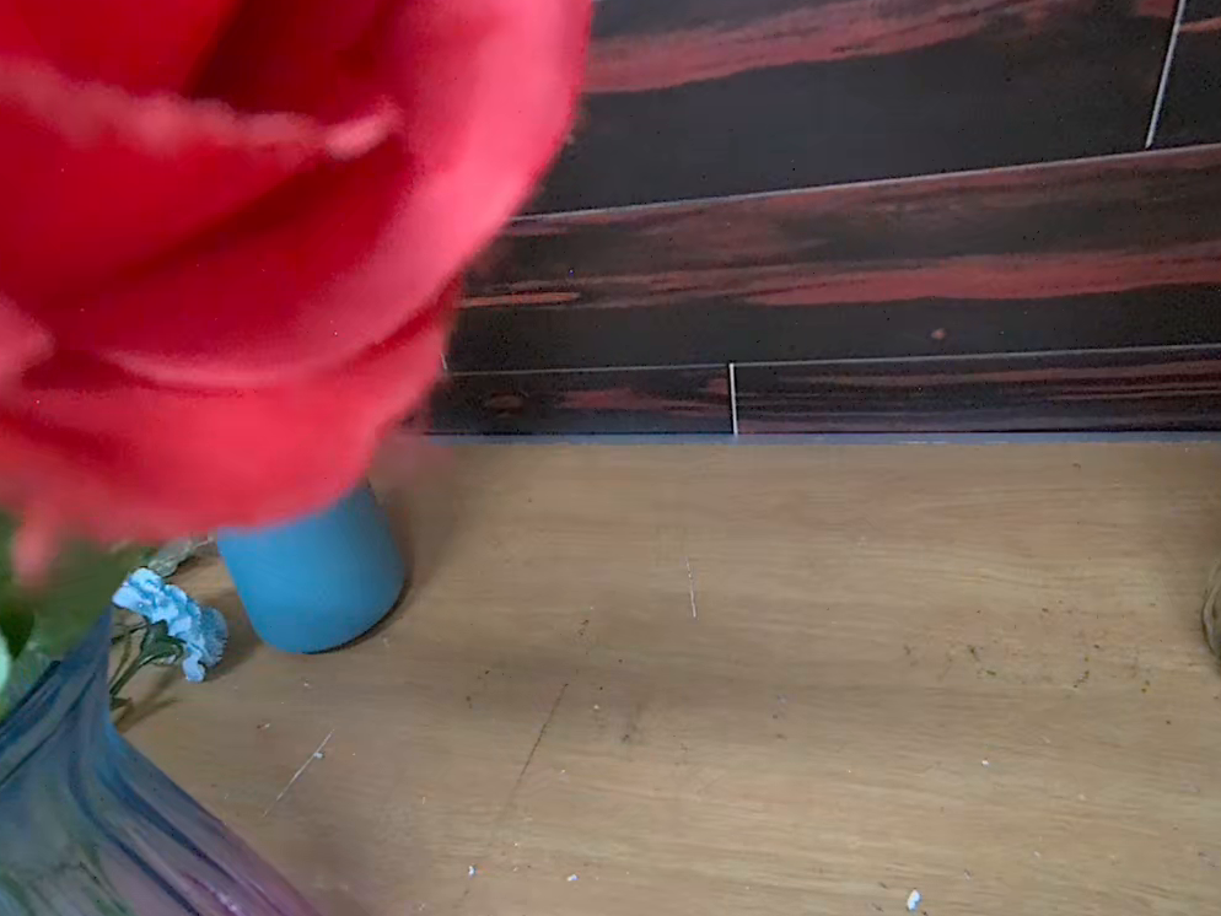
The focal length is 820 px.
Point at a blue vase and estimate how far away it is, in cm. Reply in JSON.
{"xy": [315, 574], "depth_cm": 47.4}
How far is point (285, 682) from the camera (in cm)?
48.4
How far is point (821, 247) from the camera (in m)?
0.512
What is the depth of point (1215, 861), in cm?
31.4
